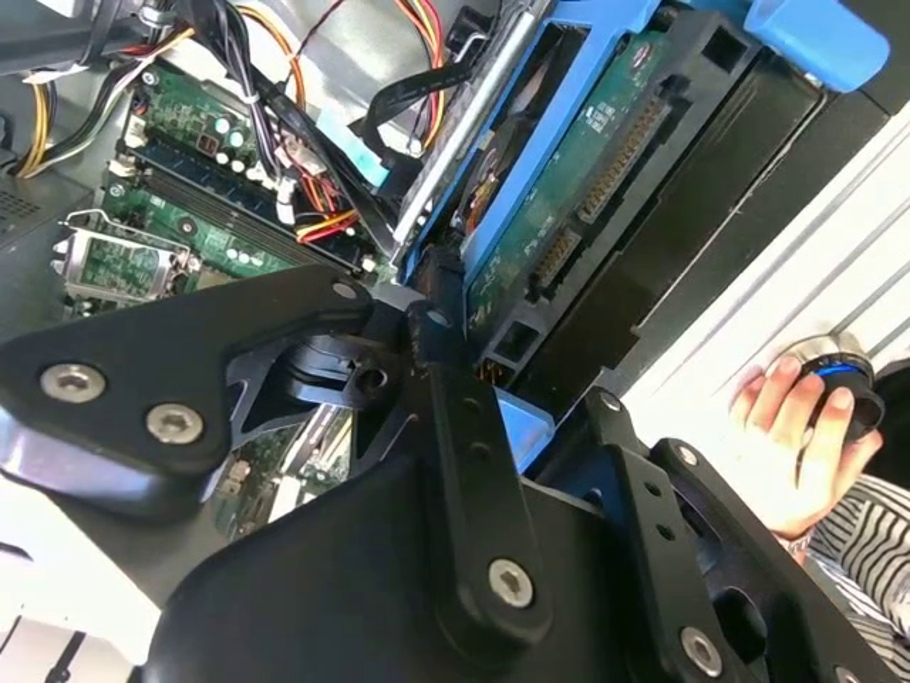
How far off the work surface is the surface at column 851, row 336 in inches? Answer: Approx. 0.0 in.
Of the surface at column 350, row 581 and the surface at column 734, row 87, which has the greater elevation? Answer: The surface at column 350, row 581.
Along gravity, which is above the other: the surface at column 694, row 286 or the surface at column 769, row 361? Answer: The surface at column 694, row 286.
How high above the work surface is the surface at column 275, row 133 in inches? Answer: Approx. 2.5 in.
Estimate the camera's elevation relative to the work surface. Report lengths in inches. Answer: Approx. 13.6 in.
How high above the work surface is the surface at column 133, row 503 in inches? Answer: Approx. 11.9 in.
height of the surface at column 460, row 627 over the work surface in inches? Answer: Approx. 12.3 in.
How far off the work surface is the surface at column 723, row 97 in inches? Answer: Approx. 9.5 in.
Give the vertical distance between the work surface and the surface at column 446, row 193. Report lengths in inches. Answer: Approx. 5.8 in.
